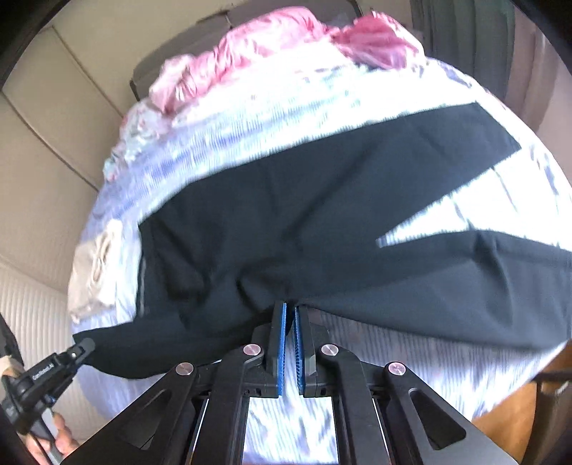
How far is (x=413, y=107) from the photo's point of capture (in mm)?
365

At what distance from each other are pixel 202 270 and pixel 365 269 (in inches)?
9.61

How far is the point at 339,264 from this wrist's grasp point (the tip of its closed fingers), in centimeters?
16.9

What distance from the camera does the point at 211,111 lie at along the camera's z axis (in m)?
0.550

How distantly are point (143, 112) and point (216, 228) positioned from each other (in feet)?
3.154

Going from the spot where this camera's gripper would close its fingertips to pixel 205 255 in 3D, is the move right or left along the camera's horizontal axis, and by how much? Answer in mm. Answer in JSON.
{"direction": "left", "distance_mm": 138}

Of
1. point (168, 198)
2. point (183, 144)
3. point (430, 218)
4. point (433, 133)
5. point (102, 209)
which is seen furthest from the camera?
point (102, 209)

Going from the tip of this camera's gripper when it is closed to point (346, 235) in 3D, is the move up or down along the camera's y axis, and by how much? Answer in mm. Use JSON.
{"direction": "up", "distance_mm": 51}

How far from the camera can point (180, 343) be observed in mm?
262

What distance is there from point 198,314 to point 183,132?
0.573m

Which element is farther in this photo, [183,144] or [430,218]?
[183,144]

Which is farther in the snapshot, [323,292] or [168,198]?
[168,198]

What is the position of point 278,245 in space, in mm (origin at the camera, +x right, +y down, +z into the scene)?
(-16, -1, 314)

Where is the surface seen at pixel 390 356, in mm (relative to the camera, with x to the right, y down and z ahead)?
(122, 134, 223)

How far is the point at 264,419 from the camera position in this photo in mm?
235

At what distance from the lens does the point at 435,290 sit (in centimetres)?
24.5

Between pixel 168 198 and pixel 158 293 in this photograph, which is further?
pixel 168 198

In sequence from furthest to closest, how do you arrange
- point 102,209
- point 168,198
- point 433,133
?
point 102,209 → point 168,198 → point 433,133

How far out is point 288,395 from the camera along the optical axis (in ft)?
0.786

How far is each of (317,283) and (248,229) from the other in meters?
0.139

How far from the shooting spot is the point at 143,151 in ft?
2.249

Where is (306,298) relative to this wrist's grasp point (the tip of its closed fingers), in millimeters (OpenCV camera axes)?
(19, 28, 132)

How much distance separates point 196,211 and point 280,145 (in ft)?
0.695

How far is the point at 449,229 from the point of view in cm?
26.1

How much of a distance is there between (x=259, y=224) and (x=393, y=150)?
26.9 centimetres

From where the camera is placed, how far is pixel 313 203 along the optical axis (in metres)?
0.327

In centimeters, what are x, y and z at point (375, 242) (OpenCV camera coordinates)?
(11.9, -0.5, 28.7)
